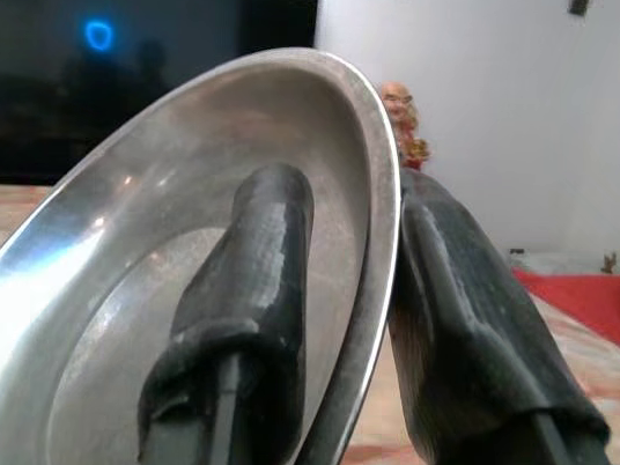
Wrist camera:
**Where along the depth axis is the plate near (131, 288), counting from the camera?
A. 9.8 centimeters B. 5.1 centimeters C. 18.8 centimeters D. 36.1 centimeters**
C.

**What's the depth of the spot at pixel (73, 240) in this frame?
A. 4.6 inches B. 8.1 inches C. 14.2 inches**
B.

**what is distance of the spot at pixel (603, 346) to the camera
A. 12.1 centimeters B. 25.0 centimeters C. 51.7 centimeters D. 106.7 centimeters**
C.

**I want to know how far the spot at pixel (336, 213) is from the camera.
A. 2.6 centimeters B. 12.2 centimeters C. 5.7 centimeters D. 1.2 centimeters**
B.

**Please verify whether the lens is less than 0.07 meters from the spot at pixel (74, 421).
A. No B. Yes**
A.

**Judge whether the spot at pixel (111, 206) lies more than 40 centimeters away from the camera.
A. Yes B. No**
B.

